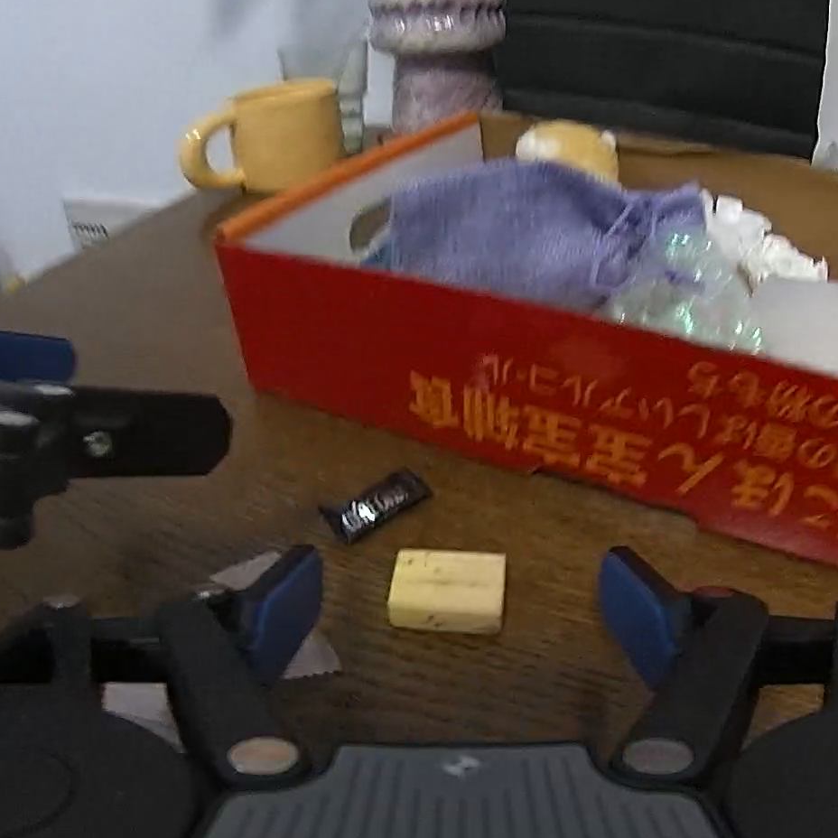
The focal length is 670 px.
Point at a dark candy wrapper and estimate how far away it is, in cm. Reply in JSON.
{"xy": [374, 503], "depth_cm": 21.7}
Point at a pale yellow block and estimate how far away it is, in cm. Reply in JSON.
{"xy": [447, 589], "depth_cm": 17.8}
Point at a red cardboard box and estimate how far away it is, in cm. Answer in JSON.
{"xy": [653, 417], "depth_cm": 18.7}
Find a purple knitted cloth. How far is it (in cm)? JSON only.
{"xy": [516, 231], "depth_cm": 22.0}
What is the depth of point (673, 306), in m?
0.228
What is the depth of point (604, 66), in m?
0.464
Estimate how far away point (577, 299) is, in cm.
24.1
